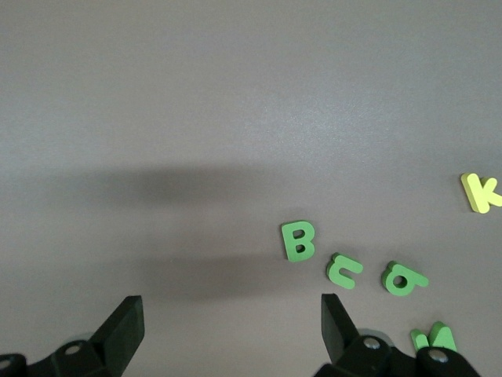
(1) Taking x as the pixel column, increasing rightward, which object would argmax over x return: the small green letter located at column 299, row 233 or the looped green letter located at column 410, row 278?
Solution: The looped green letter.
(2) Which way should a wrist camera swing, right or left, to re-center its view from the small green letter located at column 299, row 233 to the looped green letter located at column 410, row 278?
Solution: Right.
